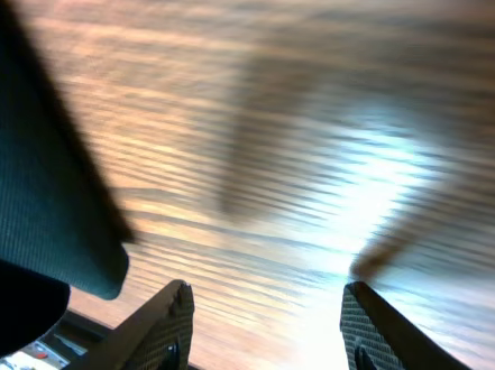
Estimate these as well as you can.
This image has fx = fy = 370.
Distance from the fingertips to the dark fabric at (6, 184): 2.8 inches.
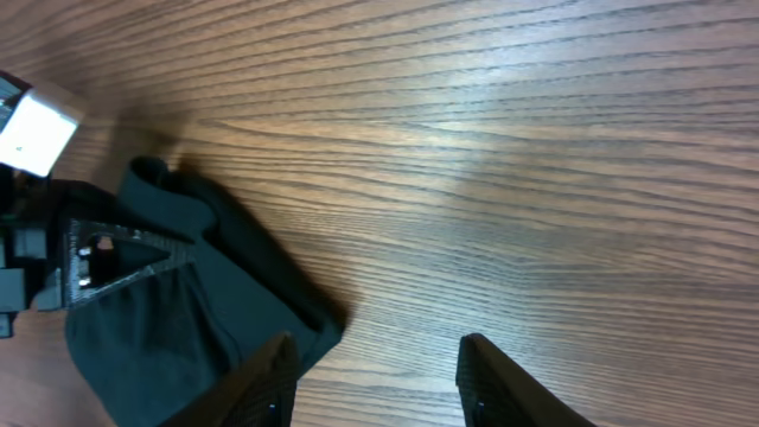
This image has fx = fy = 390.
Distance from the fingertips to the dark fabric at (172, 331): 10.9 inches.
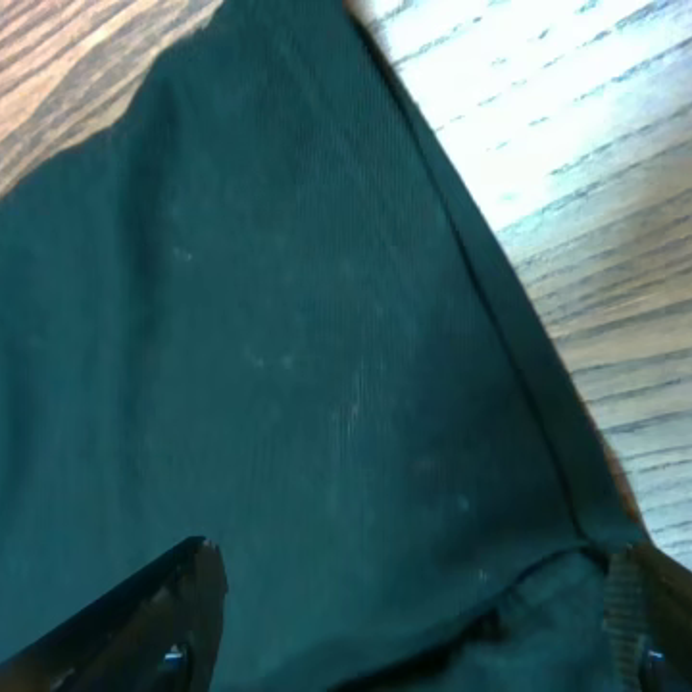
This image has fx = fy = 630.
Distance from the fingertips to the dark fabric at (220, 352): 4.7 inches.
